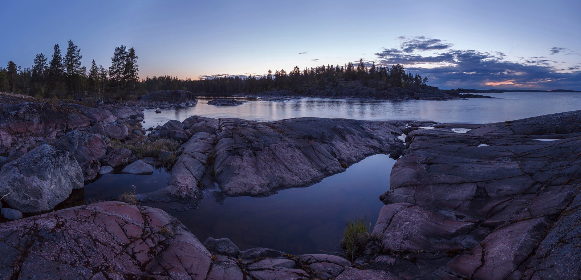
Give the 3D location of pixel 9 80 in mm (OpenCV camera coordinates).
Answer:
(-72403, -15238, 68188)

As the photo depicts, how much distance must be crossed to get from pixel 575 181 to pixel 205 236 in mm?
9795

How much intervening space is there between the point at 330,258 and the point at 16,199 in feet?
30.4

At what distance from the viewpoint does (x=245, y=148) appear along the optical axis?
12.6 meters

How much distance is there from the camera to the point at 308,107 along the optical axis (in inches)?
2591

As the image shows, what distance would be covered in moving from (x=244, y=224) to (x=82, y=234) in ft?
14.3

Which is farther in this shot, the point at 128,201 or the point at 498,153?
the point at 498,153

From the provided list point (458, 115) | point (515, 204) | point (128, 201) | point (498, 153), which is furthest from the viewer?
point (458, 115)

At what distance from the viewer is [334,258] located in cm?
588

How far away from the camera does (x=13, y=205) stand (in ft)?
25.6

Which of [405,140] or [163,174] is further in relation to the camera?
[405,140]

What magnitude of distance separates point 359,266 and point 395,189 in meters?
5.19

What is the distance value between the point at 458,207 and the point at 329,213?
12.7ft

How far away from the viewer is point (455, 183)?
866 cm

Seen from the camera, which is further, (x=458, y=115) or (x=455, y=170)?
(x=458, y=115)

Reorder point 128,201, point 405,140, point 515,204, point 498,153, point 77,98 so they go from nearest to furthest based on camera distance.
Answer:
1. point 515,204
2. point 128,201
3. point 498,153
4. point 405,140
5. point 77,98

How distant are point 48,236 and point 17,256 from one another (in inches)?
19.4

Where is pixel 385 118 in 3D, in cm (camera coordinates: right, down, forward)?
(1484, -329, 4141)

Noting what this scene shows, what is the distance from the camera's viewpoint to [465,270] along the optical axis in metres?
4.89

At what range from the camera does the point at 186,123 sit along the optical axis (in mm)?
24828

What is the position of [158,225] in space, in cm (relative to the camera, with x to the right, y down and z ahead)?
(-296, 192, 593)

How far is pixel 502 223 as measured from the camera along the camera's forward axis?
6.20 m

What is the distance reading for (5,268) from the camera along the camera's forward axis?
12.0 ft
